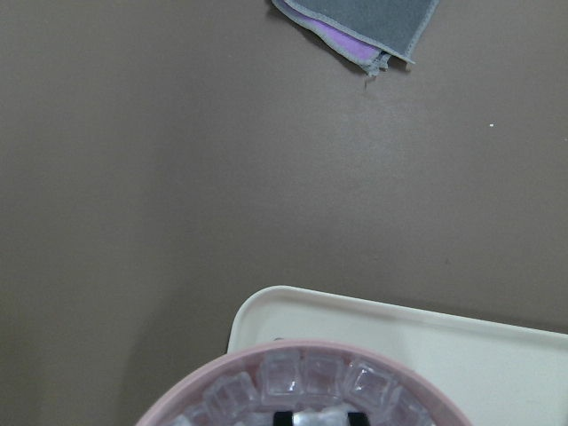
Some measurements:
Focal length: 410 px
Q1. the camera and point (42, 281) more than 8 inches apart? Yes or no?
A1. yes

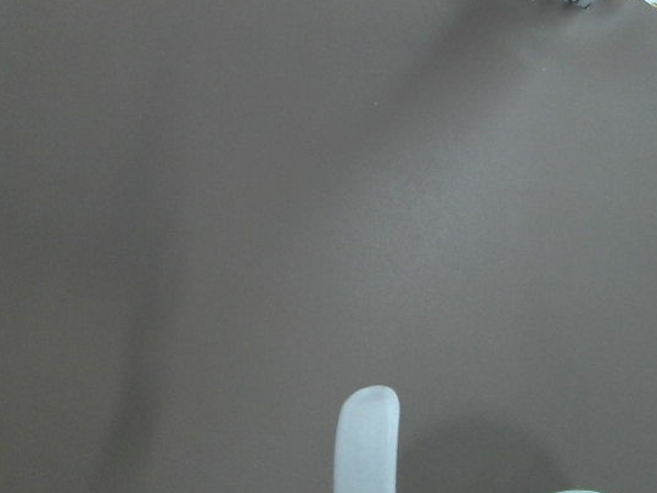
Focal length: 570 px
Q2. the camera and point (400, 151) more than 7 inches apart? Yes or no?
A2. yes

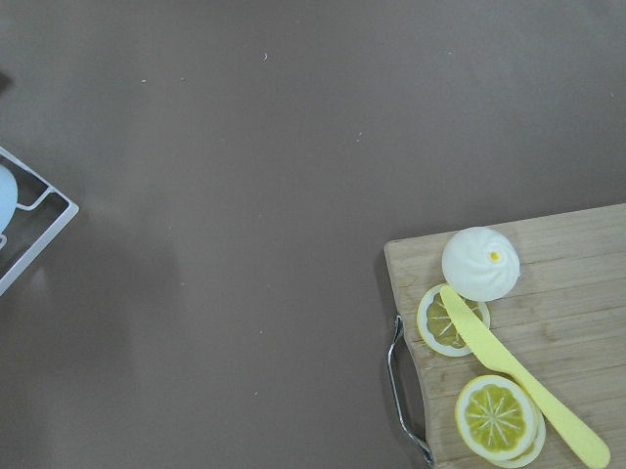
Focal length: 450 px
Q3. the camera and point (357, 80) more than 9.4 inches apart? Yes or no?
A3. yes

